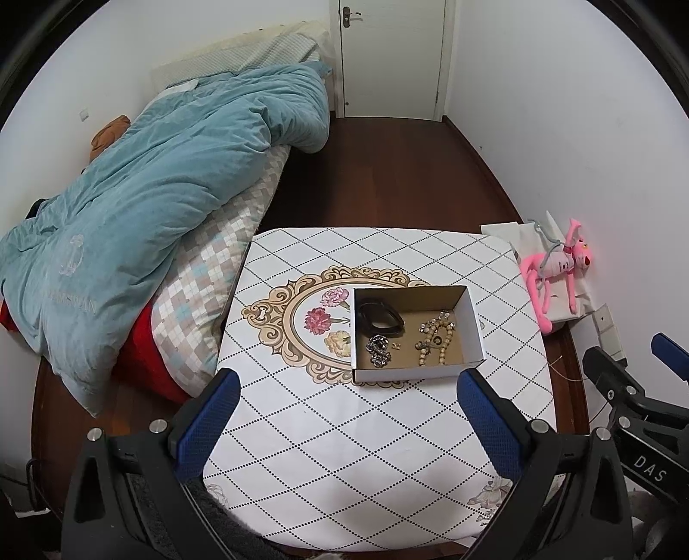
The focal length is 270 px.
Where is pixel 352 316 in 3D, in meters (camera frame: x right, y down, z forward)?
(0.007, 0.032, 0.348)

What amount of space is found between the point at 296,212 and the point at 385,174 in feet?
1.842

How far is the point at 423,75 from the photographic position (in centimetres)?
151.3

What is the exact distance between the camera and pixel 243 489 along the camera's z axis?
0.278m

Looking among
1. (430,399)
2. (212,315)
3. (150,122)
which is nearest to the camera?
(430,399)

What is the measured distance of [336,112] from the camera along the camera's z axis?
1.874m

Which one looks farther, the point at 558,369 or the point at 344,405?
the point at 558,369

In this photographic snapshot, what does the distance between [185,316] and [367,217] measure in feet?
3.157

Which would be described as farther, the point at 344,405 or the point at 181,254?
the point at 181,254

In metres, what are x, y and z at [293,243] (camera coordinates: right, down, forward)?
(-0.108, -0.100, 0.518)

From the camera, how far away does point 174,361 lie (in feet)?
1.264

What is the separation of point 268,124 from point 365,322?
0.635 meters

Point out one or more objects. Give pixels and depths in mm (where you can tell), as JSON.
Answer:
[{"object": "white door", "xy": [392, 56]}, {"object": "black bracelet", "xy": [381, 318]}, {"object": "table", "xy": [344, 430], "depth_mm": 331}, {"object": "beige bead necklace", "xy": [436, 340]}, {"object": "tiny earring", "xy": [396, 346], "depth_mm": 394}, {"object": "white cardboard box", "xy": [413, 372], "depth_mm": 326}]

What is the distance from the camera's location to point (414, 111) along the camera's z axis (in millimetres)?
1824

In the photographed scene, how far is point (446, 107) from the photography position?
5.706 feet

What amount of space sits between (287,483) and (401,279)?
0.379m

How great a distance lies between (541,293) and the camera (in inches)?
28.21

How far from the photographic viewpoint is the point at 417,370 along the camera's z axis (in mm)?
318
